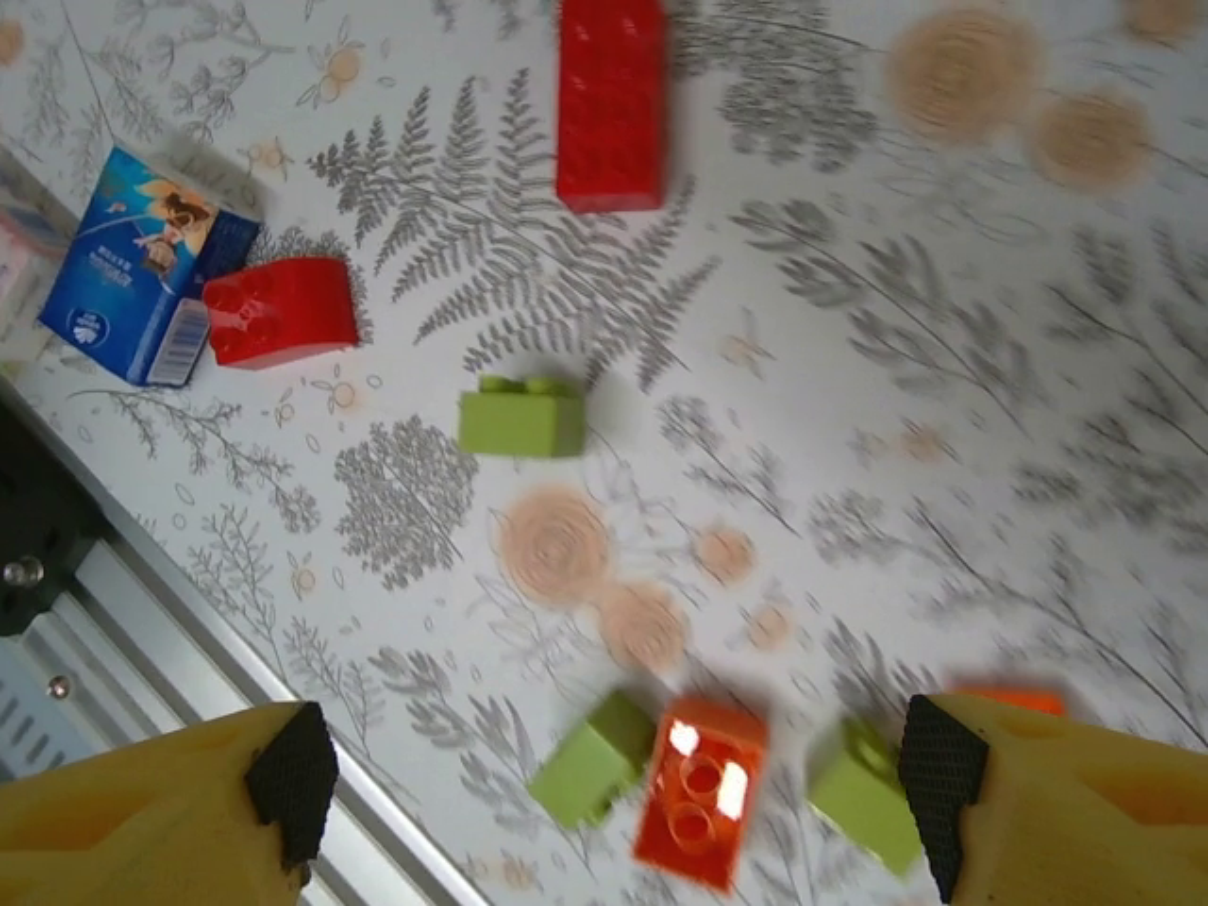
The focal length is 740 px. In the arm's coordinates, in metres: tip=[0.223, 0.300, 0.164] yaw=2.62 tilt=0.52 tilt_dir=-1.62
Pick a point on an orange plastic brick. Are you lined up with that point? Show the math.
Orange plastic brick: at (710, 746)
Going straight down, the gripper lands at: (730, 571)
Offset right in the picture ≈ -0.005 m
Offset up in the picture ≈ -0.050 m
Picture right, in the arm's axes = (cos(yaw), sin(yaw)) = (cos(2.62), sin(2.62)) = (-0.867, 0.498)
Picture up, in the arm's axes = (-sin(yaw), cos(yaw)) = (-0.498, -0.867)
Move = offset right × picture right + offset up × picture up = -0.005 × (-0.867, 0.498) + (-0.050) × (-0.498, -0.867) = (0.029, 0.041) m
New position = tip + move = (0.223, 0.300) + (0.029, 0.041) = (0.252, 0.341) m
Distance to move = √(0.029² + 0.041²) = 0.050 m
Lined up (within 0.02 m)? 0.050 ≥ 0.02, so no
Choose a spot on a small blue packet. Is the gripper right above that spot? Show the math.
Small blue packet: at (157, 236)
Going straight down, the gripper lands at: (730, 571)
Offset right in the picture ≈ -0.196 m
Offset up in the picture ≈ 0.118 m
Picture right, in the arm's axes = (cos(yaw), sin(yaw)) = (cos(2.62), sin(2.62)) = (-0.867, 0.498)
Picture up, in the arm's axes = (-sin(yaw), cos(yaw)) = (-0.498, -0.867)
Move = offset right × picture right + offset up × picture up = -0.196 × (-0.867, 0.498) + 0.118 × (-0.498, -0.867) = (0.111, -0.200) m
New position = tip + move = (0.223, 0.300) + (0.111, -0.200) = (0.334, 0.100) m
Distance to move = √(0.111² + (-0.200)²) = 0.229 m
Lined up (within 0.02 m)? 0.229 ≥ 0.02, so no
